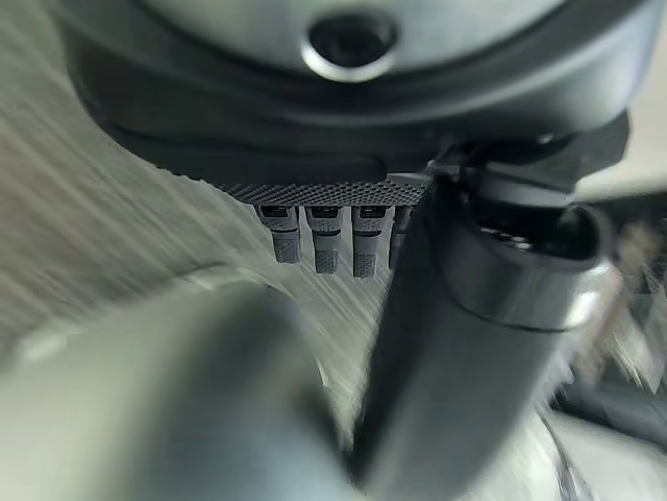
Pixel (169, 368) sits 121 millimetres from the camera.
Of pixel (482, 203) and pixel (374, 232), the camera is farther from pixel (374, 232).
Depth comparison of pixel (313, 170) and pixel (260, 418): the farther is pixel (260, 418).
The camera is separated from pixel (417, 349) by 60 millimetres.
